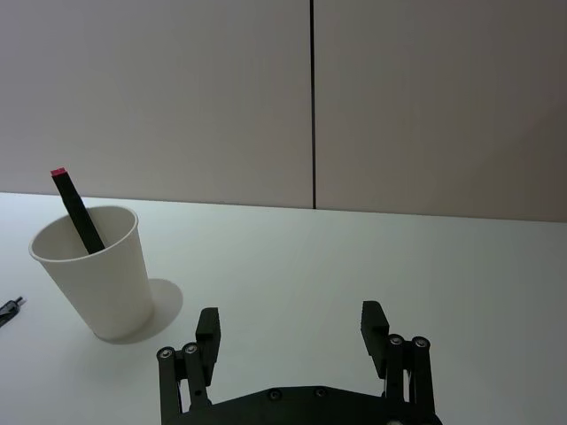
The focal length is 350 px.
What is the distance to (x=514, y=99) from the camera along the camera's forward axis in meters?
0.39

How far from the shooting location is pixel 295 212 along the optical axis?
53.3 cm

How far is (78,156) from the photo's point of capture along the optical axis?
56.8cm

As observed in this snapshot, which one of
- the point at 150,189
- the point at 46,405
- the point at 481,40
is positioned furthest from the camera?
the point at 150,189

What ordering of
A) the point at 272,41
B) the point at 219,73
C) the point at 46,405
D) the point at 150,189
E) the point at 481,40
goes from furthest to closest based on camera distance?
the point at 150,189, the point at 219,73, the point at 272,41, the point at 481,40, the point at 46,405

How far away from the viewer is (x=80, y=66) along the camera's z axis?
0.48 meters

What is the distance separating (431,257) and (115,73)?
0.48 m

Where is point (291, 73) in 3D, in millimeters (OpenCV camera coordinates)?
(13, -174, 432)

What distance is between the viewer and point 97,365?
32.8 centimetres

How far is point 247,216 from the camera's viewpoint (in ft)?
1.74

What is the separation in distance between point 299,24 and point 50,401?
45.3 cm

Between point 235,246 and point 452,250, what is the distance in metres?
0.28

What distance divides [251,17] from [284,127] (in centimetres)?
13.9

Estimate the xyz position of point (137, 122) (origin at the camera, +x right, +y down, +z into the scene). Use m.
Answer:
(-0.212, -0.134, 0.514)

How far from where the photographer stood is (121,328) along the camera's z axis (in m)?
0.34

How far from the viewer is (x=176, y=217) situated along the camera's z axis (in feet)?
1.77

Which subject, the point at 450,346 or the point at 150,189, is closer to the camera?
the point at 450,346

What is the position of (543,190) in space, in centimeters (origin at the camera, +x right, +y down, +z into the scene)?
(33.8, -2.9, 44.5)

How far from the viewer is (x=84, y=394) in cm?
30.5

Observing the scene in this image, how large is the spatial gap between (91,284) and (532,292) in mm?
442

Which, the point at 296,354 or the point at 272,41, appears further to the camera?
the point at 272,41

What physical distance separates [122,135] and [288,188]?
0.27 m

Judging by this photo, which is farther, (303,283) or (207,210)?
(207,210)
